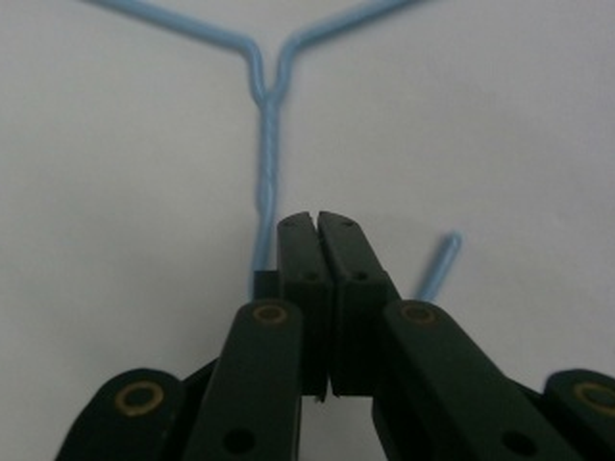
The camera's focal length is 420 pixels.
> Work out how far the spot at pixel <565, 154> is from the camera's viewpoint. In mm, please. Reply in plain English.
In camera coordinates, the spot at pixel <565, 154> has a depth of 128 millimetres.
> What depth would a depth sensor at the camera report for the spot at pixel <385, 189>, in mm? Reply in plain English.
Measured from the camera, the spot at pixel <385, 189> is 128 millimetres away.
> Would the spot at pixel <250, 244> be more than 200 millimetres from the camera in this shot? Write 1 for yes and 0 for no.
0
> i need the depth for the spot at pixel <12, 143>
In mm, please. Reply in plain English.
Measured from the camera, the spot at pixel <12, 143> is 131 millimetres away.
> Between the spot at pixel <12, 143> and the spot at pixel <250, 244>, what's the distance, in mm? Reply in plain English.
The vector from the spot at pixel <12, 143> to the spot at pixel <250, 244> has a length of 87 millimetres.
